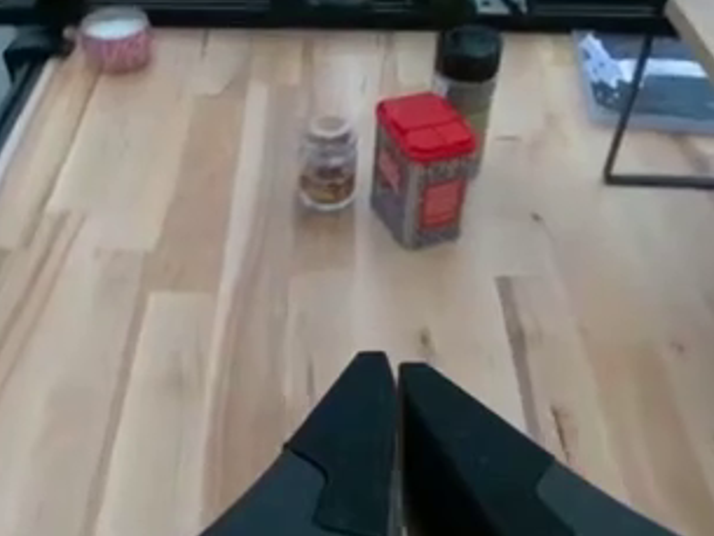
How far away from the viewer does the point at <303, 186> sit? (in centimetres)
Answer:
53.6 cm
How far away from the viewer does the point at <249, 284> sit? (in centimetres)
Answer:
48.6 cm
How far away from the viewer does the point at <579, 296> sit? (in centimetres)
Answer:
49.1 cm
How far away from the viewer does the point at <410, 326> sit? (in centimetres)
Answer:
46.7 cm
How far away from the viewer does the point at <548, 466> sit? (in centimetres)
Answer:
7.4 cm
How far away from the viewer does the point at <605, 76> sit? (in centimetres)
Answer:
66.5 cm
